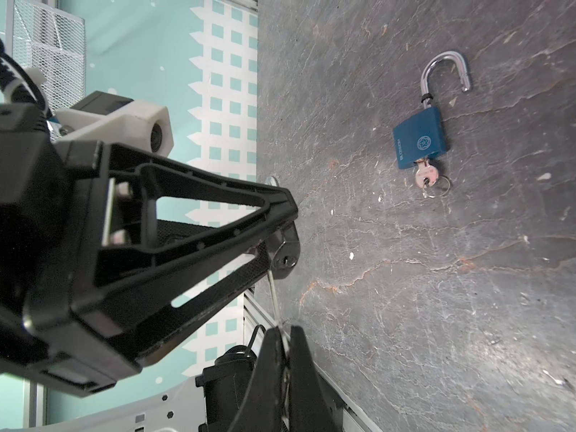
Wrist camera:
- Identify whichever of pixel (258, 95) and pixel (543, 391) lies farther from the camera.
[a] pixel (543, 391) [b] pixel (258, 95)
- [b] pixel (258, 95)
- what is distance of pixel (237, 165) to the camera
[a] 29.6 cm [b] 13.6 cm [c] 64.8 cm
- [c] 64.8 cm
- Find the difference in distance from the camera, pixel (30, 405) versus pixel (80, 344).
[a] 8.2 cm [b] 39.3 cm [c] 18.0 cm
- [b] 39.3 cm
